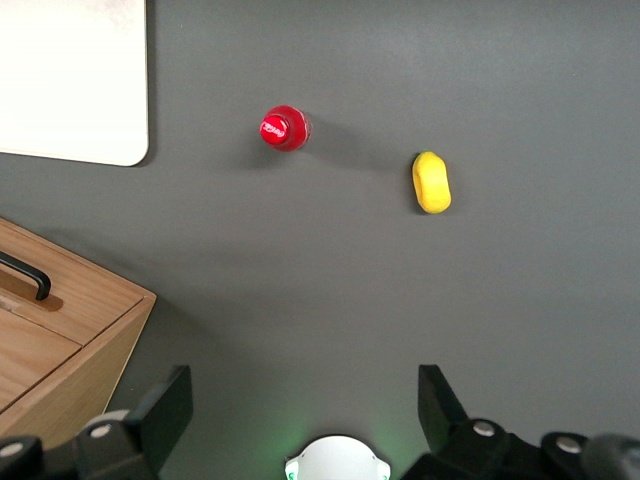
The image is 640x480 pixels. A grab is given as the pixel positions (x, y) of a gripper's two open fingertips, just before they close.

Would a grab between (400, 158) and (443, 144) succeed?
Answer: No

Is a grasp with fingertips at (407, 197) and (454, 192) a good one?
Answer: Yes

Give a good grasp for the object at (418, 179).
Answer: [[407, 186], [450, 176]]

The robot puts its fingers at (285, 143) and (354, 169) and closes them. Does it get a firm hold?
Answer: No

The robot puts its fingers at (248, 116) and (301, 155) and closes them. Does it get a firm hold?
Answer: Yes

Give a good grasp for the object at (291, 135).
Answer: [[283, 104], [287, 157]]

